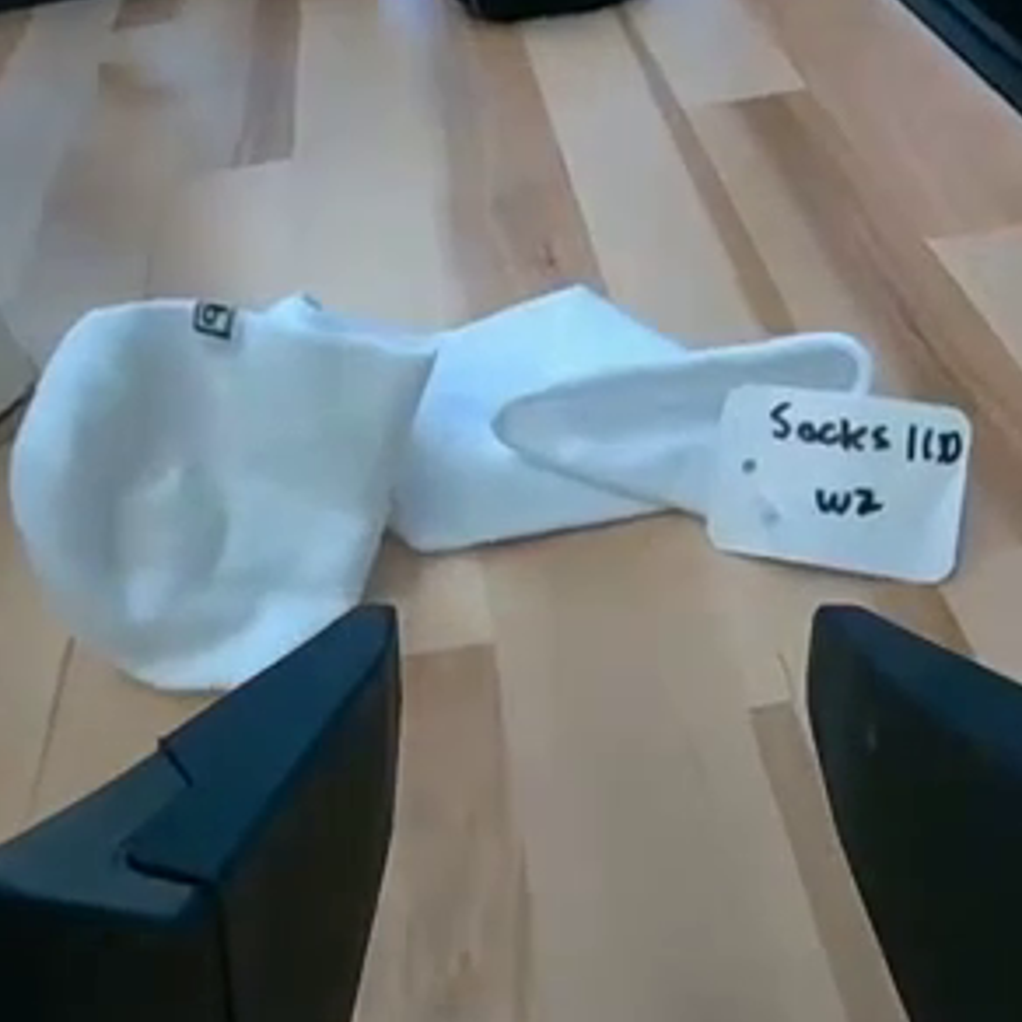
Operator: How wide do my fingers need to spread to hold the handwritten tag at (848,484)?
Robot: 4.9 centimetres
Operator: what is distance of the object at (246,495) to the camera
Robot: 22.4 centimetres
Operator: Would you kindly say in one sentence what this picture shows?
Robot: A gripper's two dark fingers are open in front of a white, sock-like cloth item with a handwritten label on a wooden surface.
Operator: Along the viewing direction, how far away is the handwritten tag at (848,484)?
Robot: 22.3 centimetres
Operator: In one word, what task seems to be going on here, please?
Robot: Grasping
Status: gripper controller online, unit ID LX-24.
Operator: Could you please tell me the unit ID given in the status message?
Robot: The unit ID is LX-24.
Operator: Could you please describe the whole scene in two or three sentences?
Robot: White fabric, which looks like sockwear, lies on a wooden surface made of light and darker strips, with a white handwritten tag at its right end. Two dark gripper fingers reach in from the bottom left and bottom right. Parts of other dark objects show along the top edge.
